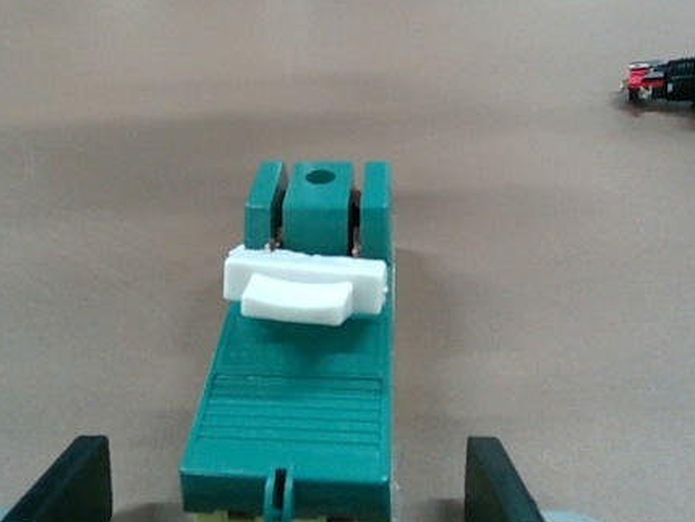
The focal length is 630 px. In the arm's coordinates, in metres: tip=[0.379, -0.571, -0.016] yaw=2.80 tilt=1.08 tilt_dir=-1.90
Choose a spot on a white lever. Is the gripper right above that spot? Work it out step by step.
White lever: at (305, 287)
Spot straight below the gripper: (286, 476)
Error right in the image ≈ 0.008 m
Error up in the image ≈ 0.020 m
Image right, in the arm's axes = (cos(yaw), sin(yaw)) = (cos(2.80), sin(2.80)) = (-0.942, 0.335)
Image up, in the arm's axes = (-sin(yaw), cos(yaw)) = (-0.335, -0.942)
Move = error right · image right + error up · image up = 0.008 · (-0.942, 0.335) + 0.020 · (-0.335, -0.942) = (-0.014, -0.016) m
Goal = tip + move = (0.379, -0.571) + (-0.014, -0.016) = (0.365, -0.587) m
Length of the move = √((-0.014)² + (-0.016)²) = 0.021 m
Lined up (within 0.02 m)? 0.021 ≥ 0.02, so no
